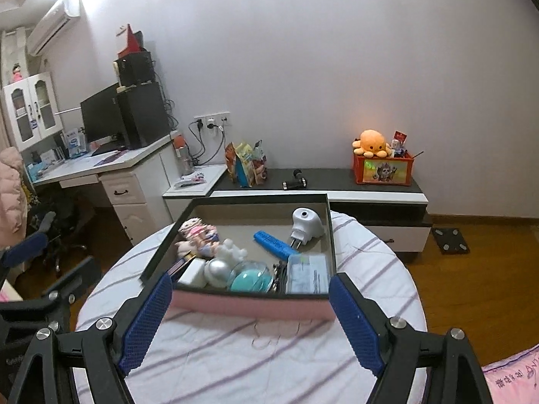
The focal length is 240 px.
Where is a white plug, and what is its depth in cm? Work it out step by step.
Position in the image: (307, 226)
Opposite edges: (307, 208), (307, 242)
Size in pixels = 242 - 208 = 34 px
Actual size ≈ 5.8 cm
Distance from the camera = focal length · actual size / size in pixels = 240 · 5.8 / 34 = 40.9 cm
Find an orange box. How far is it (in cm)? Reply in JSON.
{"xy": [388, 170], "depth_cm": 107.7}
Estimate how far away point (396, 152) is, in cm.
109.3
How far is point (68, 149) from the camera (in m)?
1.819
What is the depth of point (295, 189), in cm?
120.5
